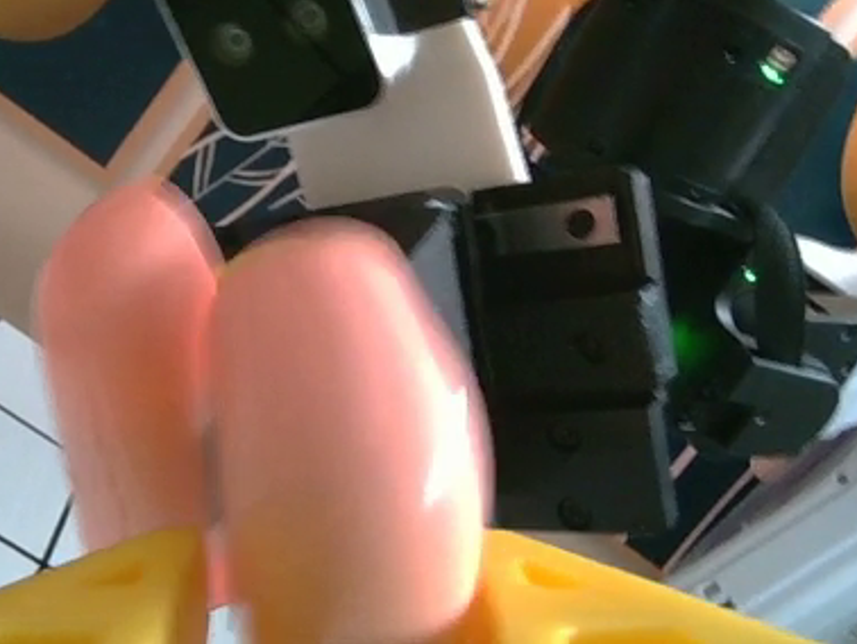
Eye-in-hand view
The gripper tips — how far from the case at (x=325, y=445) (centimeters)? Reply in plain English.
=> Right now, the case at (x=325, y=445) is 2.9 cm from the gripper tips.
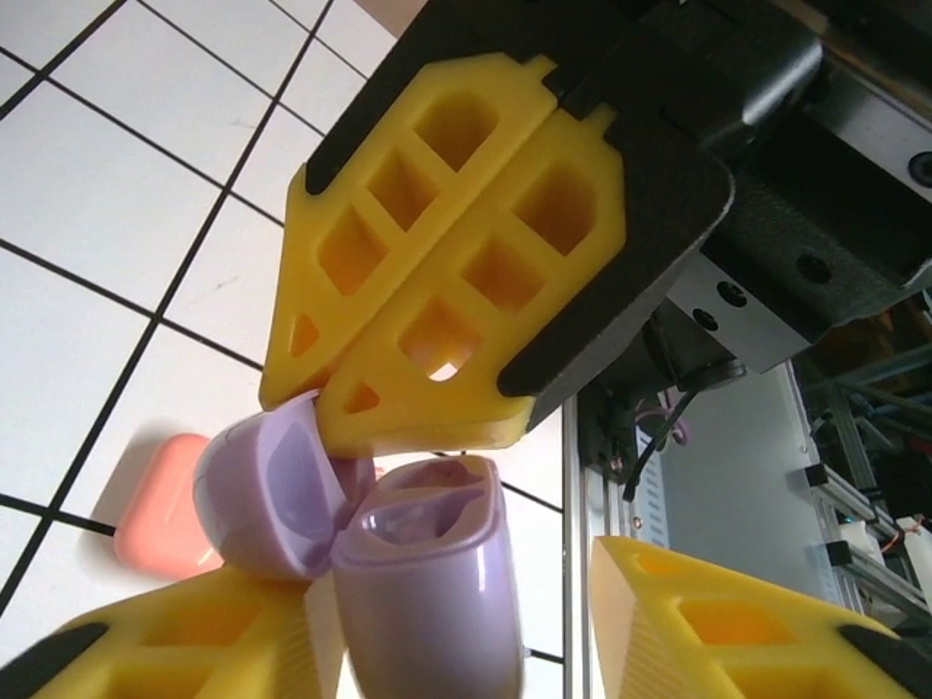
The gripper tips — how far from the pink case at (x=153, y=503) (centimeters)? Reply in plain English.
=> Right now, the pink case at (x=153, y=503) is 18.7 cm from the gripper tips.
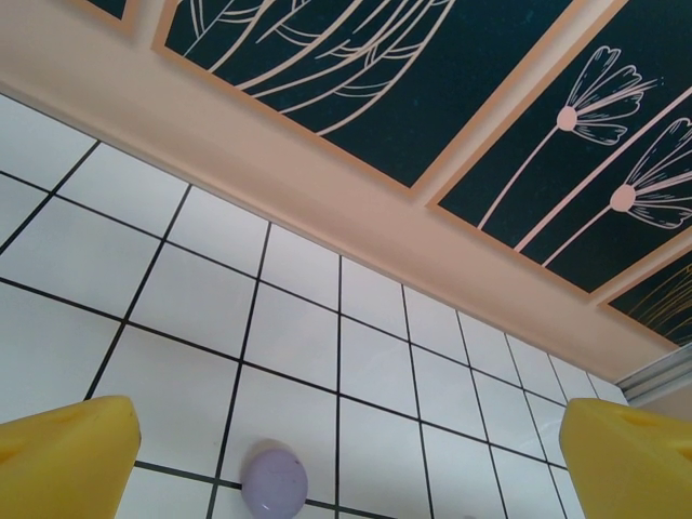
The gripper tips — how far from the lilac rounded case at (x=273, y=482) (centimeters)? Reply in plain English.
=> Right now, the lilac rounded case at (x=273, y=482) is 24.5 cm from the gripper tips.
